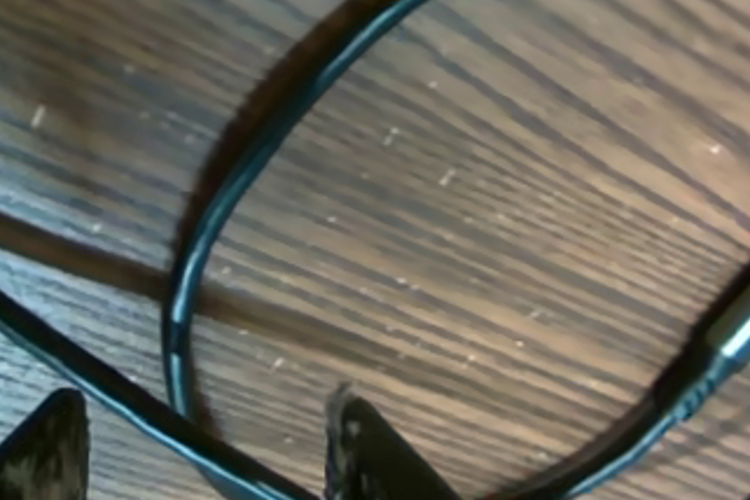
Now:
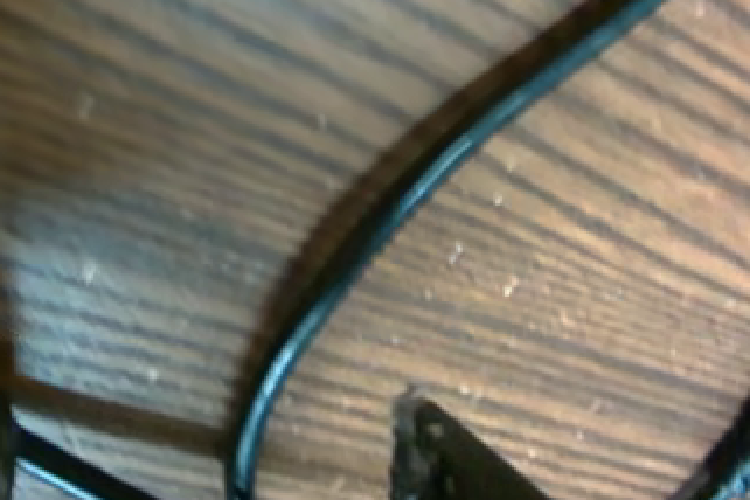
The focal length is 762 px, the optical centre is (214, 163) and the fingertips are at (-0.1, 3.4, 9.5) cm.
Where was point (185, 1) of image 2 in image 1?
out of view
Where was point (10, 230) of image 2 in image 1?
out of view
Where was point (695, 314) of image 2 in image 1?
[636, 226]
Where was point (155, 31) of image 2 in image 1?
out of view
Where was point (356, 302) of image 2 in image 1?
[291, 175]
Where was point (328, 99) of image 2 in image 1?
out of view
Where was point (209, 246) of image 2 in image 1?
[149, 103]
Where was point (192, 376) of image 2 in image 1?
[132, 233]
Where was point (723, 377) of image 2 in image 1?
[667, 298]
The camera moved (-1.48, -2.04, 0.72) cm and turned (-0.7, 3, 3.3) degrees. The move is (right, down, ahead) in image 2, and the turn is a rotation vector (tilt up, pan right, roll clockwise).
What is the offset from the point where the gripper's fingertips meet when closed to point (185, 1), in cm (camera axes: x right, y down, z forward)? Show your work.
In image 1: out of view, so can't triangulate
Depth by eye ≈ 8.8 cm
Right of the camera = (x − centre x) × depth / focal length = (185 − 214) × 8.8 / 762 = -0.3 cm
Down from the camera = (y − centre y) × depth / focal length = (1 − 163) × 8.8 / 762 = -1.9 cm
Offset = (right, down, depth) − fingertips = (-0.3, -1.9, 8.8) − (-0.1, 3.4, 9.5) = (-0.2, -5.3, -0.7) cm
Between the fingers? no
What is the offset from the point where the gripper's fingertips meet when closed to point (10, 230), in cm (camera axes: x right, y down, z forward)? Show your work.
In image 1: out of view, so can't triangulate
Depth by eye ≈ 9.4 cm
Right of the camera = (x − centre x) × depth / focal length = (10 − 214) × 9.4 / 762 = -2.5 cm
Down from the camera = (y − centre y) × depth / focal length = (230 − 163) × 9.4 / 762 = 0.8 cm
Offset = (right, down, depth) − fingertips = (-2.5, 0.8, 9.4) − (-0.1, 3.4, 9.5) = (-2.4, -2.6, -0.1) cm
Between the fingers? no
